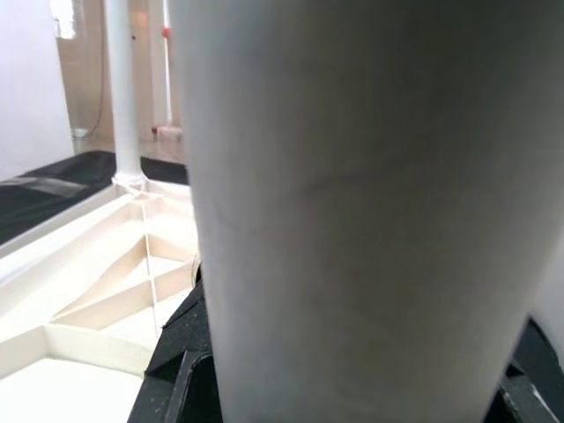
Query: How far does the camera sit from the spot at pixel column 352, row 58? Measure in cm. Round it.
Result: Maybe 4 cm.
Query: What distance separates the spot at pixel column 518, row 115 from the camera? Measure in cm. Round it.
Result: Roughly 4 cm.
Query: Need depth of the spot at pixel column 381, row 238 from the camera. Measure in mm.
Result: Roughly 47 mm.
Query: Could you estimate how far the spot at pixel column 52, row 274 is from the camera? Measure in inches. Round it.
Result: Approximately 15 in.
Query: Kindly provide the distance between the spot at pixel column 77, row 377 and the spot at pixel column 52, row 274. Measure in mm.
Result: 150 mm or so.
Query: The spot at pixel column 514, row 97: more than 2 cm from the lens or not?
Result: Yes.
